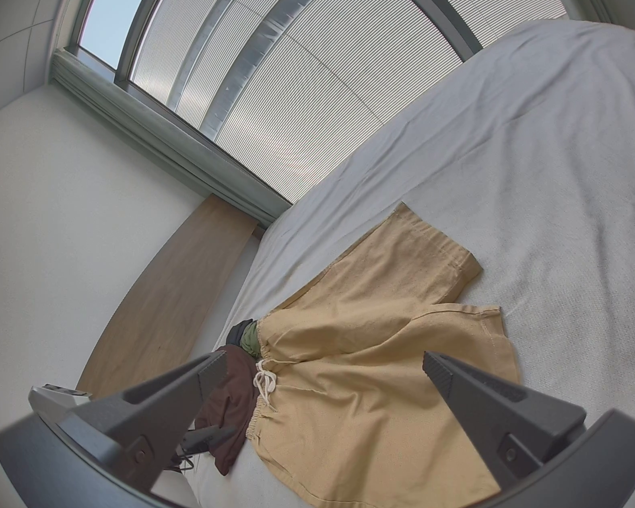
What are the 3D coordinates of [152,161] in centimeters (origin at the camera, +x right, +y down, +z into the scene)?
(-117.2, -64.9, 117.1)

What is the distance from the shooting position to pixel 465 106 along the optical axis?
1.314ft

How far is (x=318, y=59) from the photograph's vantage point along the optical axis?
80.2 cm

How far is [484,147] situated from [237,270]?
125.7cm

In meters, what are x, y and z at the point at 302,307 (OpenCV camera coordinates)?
(-0.036, 0.124, 0.476)

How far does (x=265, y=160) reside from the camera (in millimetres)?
1242

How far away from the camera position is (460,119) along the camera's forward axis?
39.4 cm

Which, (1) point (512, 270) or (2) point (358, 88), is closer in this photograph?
(1) point (512, 270)

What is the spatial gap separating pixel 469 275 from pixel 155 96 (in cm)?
188.0

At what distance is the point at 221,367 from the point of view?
0.289 ft

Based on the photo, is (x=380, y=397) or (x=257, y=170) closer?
(x=380, y=397)

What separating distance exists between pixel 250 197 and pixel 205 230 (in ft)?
1.155

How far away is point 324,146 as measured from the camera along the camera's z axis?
1.124 metres

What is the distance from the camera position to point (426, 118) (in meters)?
0.551

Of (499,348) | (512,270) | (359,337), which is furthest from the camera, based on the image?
(359,337)

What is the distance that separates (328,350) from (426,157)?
0.462m

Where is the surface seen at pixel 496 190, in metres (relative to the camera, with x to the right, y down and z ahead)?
(0.260, -0.092, 0.235)

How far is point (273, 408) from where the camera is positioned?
0.344 metres

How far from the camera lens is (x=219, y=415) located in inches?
16.55

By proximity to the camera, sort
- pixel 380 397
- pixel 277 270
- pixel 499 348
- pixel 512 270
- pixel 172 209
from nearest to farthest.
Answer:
pixel 499 348 → pixel 512 270 → pixel 380 397 → pixel 277 270 → pixel 172 209

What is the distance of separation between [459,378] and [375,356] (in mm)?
196

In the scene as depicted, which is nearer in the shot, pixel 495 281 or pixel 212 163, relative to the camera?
pixel 495 281

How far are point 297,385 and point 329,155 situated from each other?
3.819 feet
